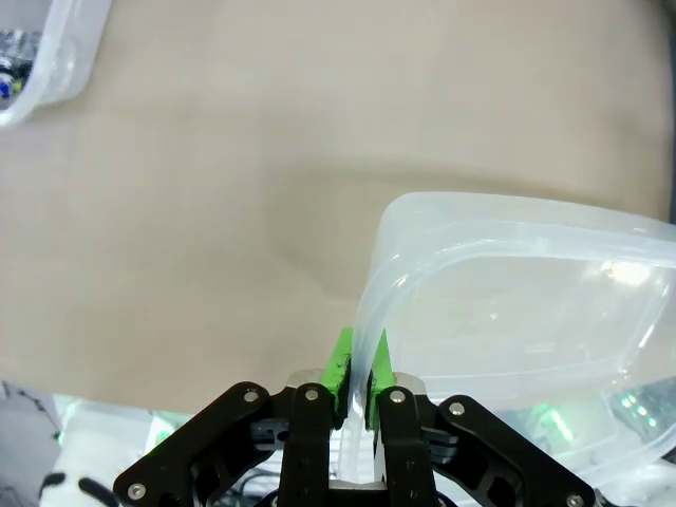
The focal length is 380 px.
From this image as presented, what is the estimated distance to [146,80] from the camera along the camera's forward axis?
246 millimetres

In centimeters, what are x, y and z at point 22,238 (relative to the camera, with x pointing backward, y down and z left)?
(-26.7, -1.9, 29.0)

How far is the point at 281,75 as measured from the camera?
0.261m

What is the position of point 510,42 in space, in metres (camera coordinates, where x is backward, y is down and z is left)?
(-0.269, -0.186, -0.148)

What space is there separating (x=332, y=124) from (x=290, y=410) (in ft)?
0.744

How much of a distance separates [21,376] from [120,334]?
0.551ft

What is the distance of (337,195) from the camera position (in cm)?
29.6

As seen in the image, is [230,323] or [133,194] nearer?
[133,194]

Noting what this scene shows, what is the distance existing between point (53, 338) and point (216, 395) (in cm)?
17.9

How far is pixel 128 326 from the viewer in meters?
0.309

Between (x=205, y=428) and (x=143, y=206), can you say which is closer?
(x=205, y=428)

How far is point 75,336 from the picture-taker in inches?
11.99

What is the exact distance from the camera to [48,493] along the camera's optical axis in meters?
0.282

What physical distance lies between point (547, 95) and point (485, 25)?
0.280 feet

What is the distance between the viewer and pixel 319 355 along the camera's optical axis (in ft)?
1.124

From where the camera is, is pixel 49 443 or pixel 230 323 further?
pixel 49 443

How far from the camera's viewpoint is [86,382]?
32.2 cm

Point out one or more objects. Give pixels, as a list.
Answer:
- tub (507, 297)
